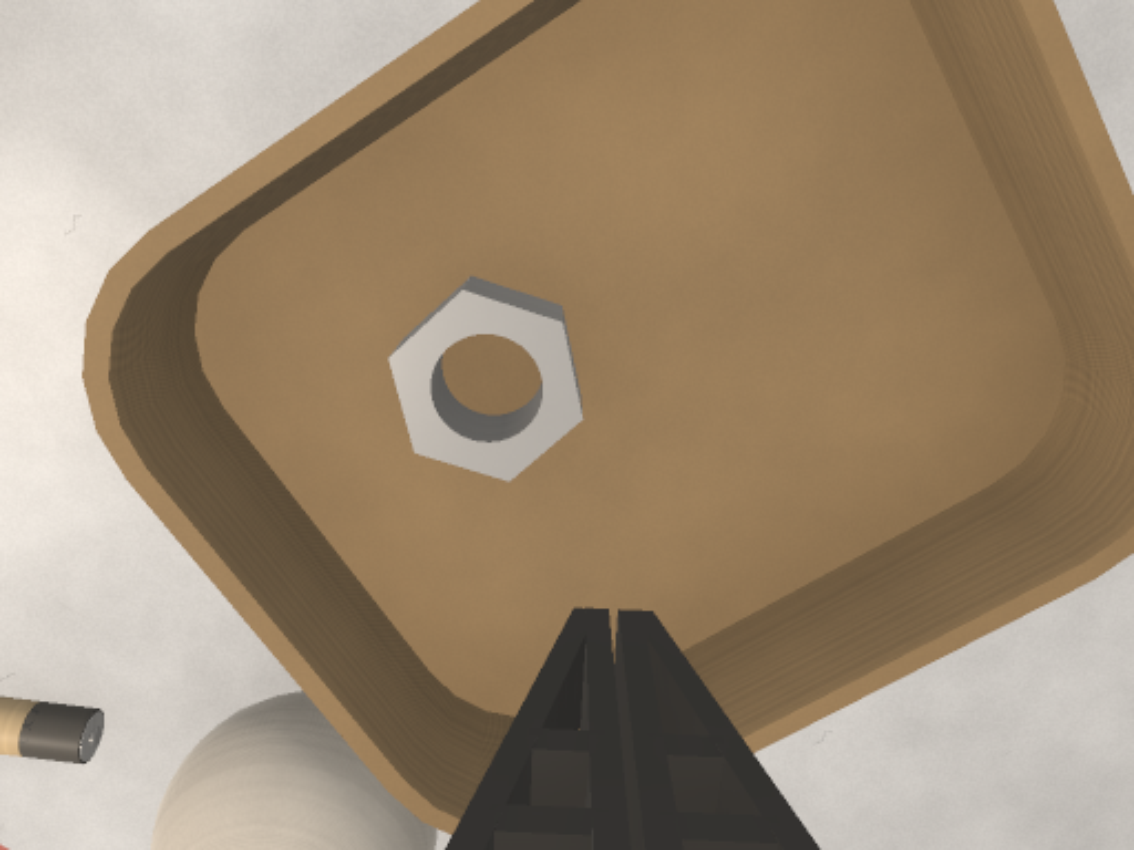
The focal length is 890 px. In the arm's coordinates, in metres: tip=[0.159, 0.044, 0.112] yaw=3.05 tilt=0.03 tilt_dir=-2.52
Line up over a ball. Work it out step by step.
Ball: pixel (282, 789)
Where the gripper would land: (584, 400)
Offset right in the picture: about -0.062 m
Offset up in the picture: about -0.076 m
Picture right, in the arm's axes = (cos(yaw), sin(yaw)) = (cos(3.05), sin(3.05)) = (-0.996, 0.091)
Picture up, in the arm's axes = (-sin(yaw), cos(yaw)) = (-0.091, -0.996)
Move = offset right * picture right + offset up * picture up = -0.062 * (-0.996, 0.091) + (-0.076) * (-0.091, -0.996) = (0.069, 0.070) m
New position = tip + move = (0.159, 0.044) + (0.069, 0.070) = (0.228, 0.114) m
Length of the move = sqrt(0.069^2 + 0.070^2) = 0.098 m
Lined up already (within 0.02 m)? 0.098 >= 0.02, so no
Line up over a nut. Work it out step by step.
Nut: pixel (470, 428)
Where the gripper would land: (584, 400)
Offset right in the picture: about -0.026 m
Offset up in the picture: about -0.003 m
Picture right, in the arm's axes = (cos(yaw), sin(yaw)) = (cos(3.05), sin(3.05)) = (-0.996, 0.091)
Picture up, in the arm's axes = (-sin(yaw), cos(yaw)) = (-0.091, -0.996)
Move = offset right * picture right + offset up * picture up = -0.026 * (-0.996, 0.091) + (-0.003) * (-0.091, -0.996) = (0.026, 0.001) m
New position = tip + move = (0.159, 0.044) + (0.026, 0.001) = (0.185, 0.045) m
Length of the move = sqrt(0.026^2 + 0.001^2) = 0.026 m
Lined up already (within 0.02 m)? 0.026 >= 0.02, so no
